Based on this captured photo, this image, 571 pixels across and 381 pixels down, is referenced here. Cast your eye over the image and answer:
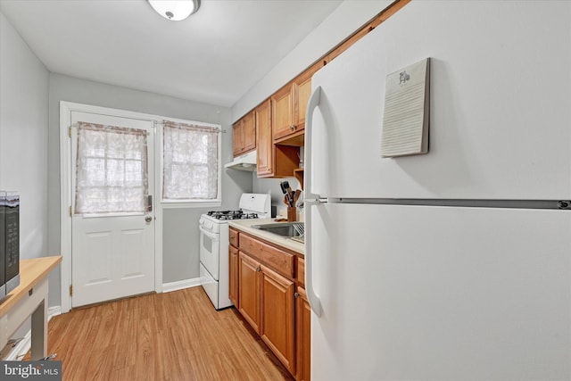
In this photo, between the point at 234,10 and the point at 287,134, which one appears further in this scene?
the point at 287,134

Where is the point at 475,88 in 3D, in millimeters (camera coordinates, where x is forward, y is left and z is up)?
(485, -373, 200)

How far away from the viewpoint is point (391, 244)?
24.9 inches

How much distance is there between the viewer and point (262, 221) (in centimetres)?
256

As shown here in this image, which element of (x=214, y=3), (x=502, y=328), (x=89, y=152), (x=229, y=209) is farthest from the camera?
(x=229, y=209)

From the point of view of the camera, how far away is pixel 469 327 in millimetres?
491

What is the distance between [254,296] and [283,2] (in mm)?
2143

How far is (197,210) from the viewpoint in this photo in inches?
130

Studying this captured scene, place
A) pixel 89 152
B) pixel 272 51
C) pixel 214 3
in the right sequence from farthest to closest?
pixel 89 152 > pixel 272 51 > pixel 214 3

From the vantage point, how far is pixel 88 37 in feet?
6.43

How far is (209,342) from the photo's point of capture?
2.03 meters

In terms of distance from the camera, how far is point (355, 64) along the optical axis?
2.42 feet

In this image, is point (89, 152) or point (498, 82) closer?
point (498, 82)

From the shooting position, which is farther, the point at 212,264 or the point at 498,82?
the point at 212,264

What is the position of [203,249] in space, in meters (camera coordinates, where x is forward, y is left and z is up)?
(3.06, 1.01, -0.73)

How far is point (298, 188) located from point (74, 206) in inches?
93.4

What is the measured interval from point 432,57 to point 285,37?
173cm

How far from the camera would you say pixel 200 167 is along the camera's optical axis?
10.8 feet

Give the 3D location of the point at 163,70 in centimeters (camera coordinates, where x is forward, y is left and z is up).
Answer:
(250, 124, 121)

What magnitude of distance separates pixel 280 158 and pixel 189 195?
4.79ft

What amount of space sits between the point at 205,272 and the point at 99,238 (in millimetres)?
1215

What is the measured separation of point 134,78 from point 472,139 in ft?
10.3

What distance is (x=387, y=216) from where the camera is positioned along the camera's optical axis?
641 mm
